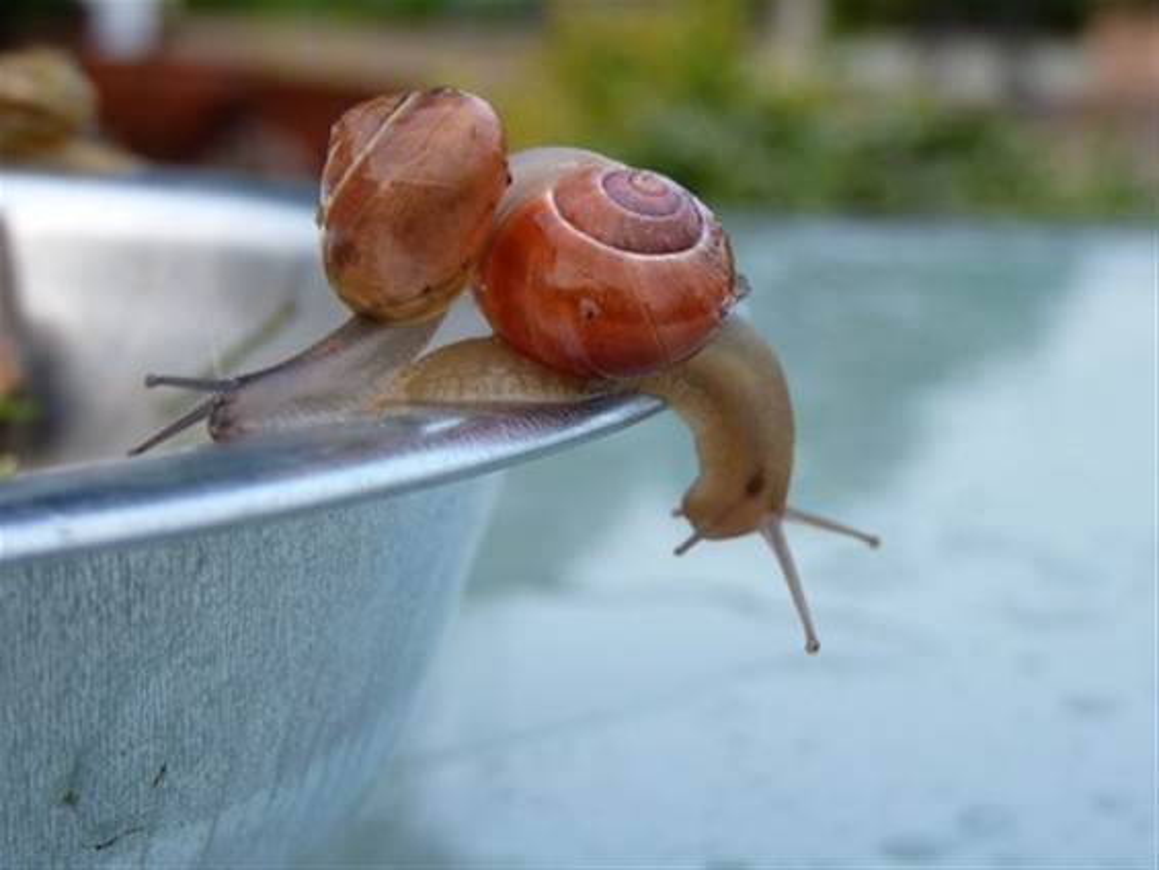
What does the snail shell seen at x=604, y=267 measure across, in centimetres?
2.0
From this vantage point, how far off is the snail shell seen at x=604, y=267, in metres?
0.284
